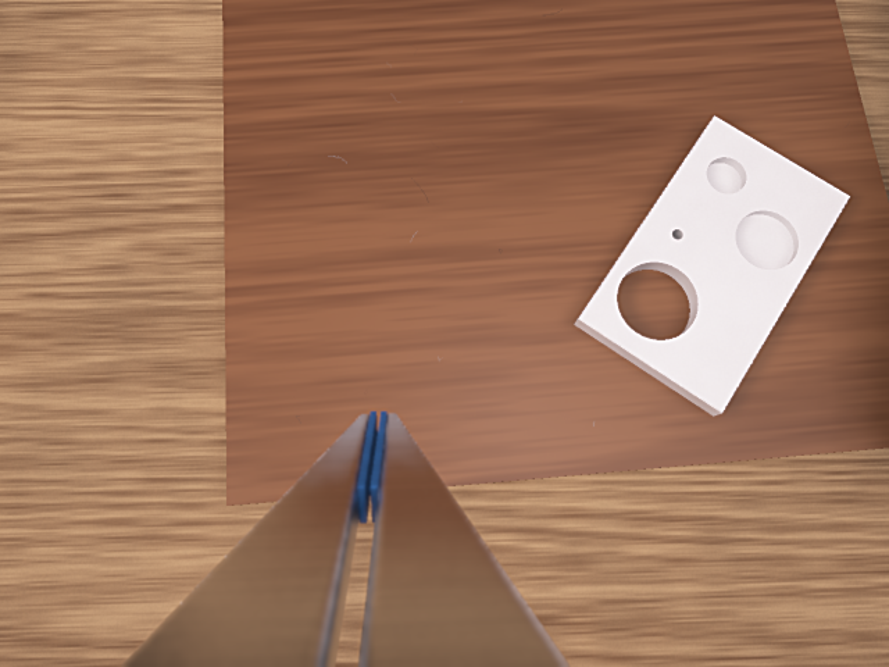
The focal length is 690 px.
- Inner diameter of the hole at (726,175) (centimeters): 1.8 cm
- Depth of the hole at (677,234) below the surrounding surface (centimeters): 0.7 cm
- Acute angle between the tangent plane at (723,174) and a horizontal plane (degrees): 0°
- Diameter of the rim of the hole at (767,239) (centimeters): 2.8 cm
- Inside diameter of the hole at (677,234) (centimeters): 0.5 cm
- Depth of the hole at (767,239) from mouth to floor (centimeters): 0.4 cm
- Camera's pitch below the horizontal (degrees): 76°
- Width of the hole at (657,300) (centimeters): 3.5 cm
